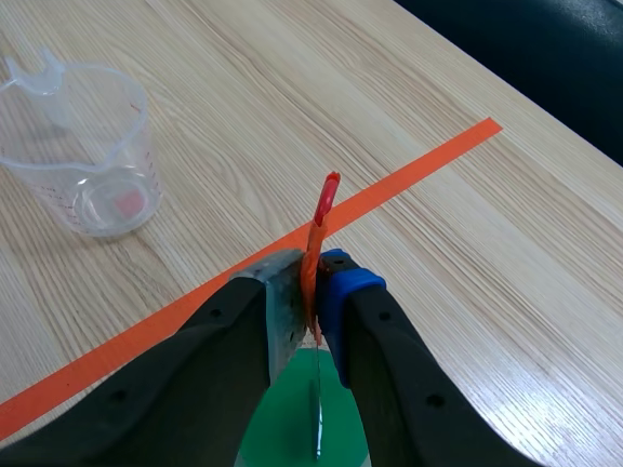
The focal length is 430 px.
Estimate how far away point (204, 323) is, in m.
0.09
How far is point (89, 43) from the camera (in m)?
0.41
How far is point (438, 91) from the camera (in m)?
0.44
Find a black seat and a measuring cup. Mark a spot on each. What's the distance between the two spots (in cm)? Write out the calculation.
Black seat: pixel (597, 66), depth ≈ 43.7 cm
Measuring cup: pixel (76, 142), depth ≈ 34.3 cm
Difference in the image plane ≈ 49.4 cm
Depth difference = 43.7 - 34.3 = 9.4 cm
Distance = √(difference in the image plane² + depth difference²) = √(49.4² + 9.4²) = 50.3 cm
